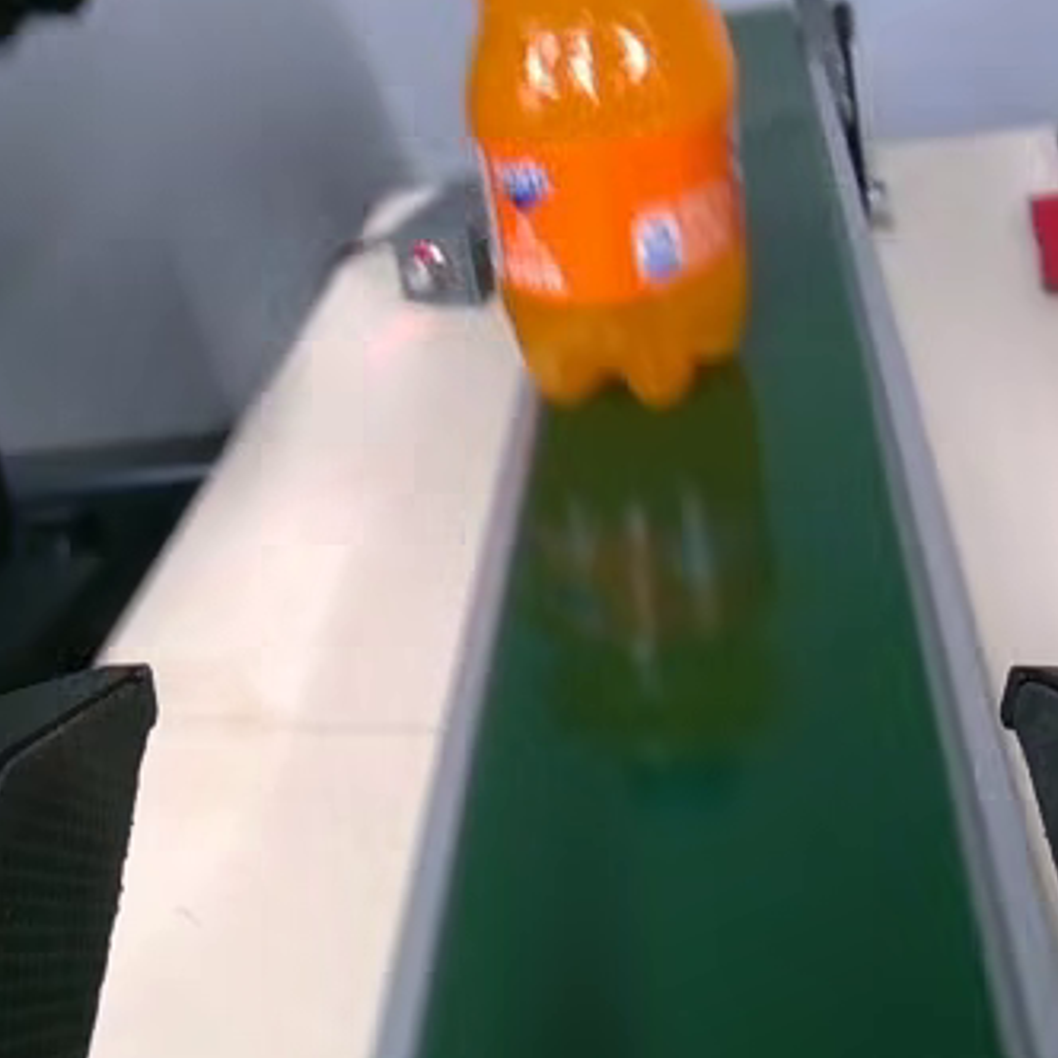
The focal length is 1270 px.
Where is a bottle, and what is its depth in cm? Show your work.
Pixel: (613, 135)
Edges: (474, 133), (733, 101)
Size in pixels = √((733 - 474)² + (133 - 101)²) = 261 px
Physical size ≈ 6.0 cm
Distance from the camera = focal length × physical size / size in pixels = 1270 × 6.0 / 261 = 29.2 cm
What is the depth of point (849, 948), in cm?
17.3
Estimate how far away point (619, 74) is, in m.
0.276
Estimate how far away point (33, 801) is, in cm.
7.7
